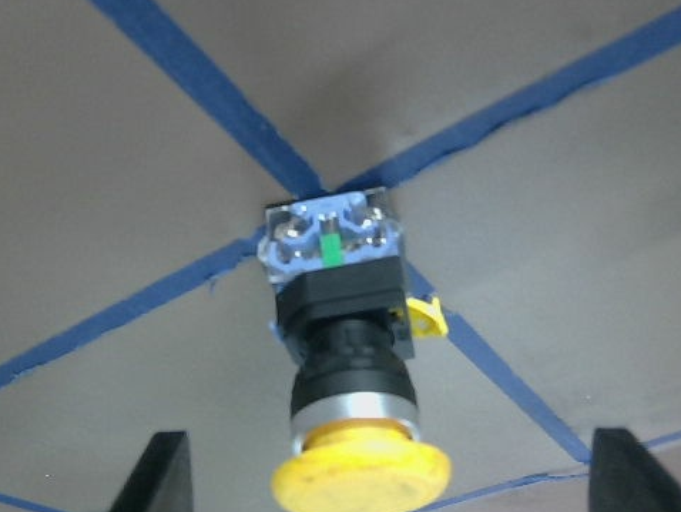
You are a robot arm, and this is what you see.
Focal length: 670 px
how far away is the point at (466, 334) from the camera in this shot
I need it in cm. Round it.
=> Approximately 24 cm.
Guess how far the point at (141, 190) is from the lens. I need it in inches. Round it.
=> 7 in.
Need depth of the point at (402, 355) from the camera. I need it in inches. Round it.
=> The point at (402, 355) sits about 7 in away.
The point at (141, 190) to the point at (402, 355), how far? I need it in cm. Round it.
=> That's roughly 8 cm.
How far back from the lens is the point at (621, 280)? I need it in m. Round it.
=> 0.22 m, roughly.
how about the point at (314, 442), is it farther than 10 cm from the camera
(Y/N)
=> Y
